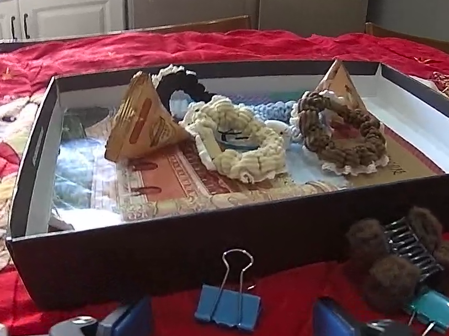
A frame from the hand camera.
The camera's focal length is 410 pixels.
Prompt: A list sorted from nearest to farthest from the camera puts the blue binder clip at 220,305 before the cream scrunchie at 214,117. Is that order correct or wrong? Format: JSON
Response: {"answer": "correct"}

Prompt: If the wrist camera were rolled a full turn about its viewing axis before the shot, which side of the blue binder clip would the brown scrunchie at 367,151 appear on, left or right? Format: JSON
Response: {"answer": "right"}

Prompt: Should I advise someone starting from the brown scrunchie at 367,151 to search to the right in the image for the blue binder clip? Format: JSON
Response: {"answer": "no"}

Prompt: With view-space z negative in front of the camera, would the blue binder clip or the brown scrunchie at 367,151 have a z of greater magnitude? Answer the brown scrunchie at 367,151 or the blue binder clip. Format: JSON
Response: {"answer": "the brown scrunchie"}

